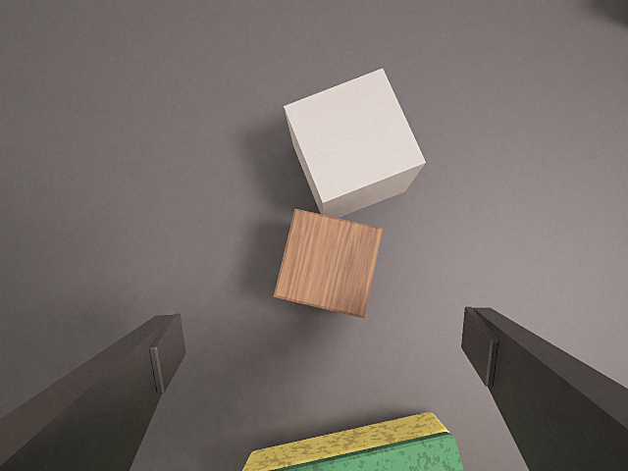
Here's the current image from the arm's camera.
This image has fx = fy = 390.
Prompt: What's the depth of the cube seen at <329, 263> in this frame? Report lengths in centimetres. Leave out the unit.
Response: 17.5

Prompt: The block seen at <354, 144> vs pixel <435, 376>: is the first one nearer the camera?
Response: yes

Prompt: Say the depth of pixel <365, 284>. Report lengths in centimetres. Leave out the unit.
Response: 17.3

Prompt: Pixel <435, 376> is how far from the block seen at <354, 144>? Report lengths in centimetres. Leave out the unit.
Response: 12.8

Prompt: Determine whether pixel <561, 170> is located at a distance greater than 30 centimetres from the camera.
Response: no

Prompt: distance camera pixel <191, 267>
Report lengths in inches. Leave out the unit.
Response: 8.6

